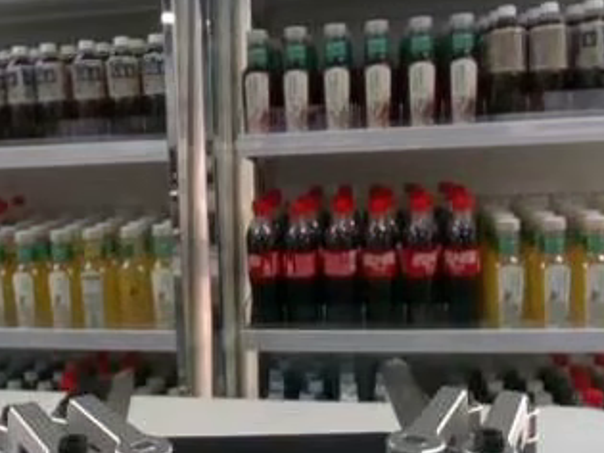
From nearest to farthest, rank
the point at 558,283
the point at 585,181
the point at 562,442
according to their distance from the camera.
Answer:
the point at 562,442 < the point at 558,283 < the point at 585,181

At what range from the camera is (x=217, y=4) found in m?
1.113

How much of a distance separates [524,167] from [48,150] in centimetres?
100.9

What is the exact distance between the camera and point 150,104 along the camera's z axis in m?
1.232

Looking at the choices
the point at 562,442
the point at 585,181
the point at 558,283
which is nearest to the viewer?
the point at 562,442

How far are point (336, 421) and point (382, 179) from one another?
3.033ft

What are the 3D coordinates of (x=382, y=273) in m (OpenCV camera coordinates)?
(0.141, 0.085, 1.153)

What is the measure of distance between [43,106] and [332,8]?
2.125 ft

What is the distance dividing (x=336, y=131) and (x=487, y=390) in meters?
0.569

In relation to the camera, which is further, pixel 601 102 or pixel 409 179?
pixel 409 179

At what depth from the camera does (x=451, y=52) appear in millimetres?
1153

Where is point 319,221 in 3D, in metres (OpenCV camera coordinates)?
(0.029, -0.008, 1.195)

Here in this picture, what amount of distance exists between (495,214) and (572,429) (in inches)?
25.71

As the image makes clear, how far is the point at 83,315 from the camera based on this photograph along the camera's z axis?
1.228m

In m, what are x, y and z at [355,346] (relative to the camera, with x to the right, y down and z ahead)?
(0.093, 0.215, 1.146)

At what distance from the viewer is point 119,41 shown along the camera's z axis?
1219mm

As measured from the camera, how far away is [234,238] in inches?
46.10

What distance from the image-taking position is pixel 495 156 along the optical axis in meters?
1.444

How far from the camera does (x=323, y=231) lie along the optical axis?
1194 millimetres

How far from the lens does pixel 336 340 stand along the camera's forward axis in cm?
114.7

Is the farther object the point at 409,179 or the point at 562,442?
the point at 409,179

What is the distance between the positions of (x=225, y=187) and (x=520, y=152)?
0.685 m

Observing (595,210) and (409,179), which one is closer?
(595,210)
